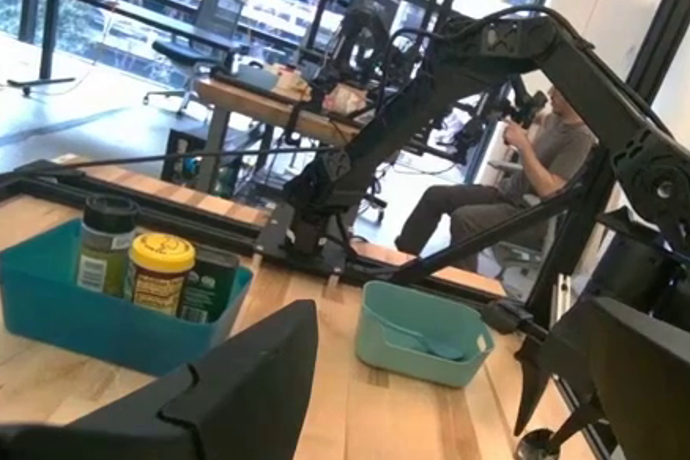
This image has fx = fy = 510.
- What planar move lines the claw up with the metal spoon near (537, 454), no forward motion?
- Correction is 11.1 cm to the right and 31.7 cm down.
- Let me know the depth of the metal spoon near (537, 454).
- 49.7 cm, roughly.
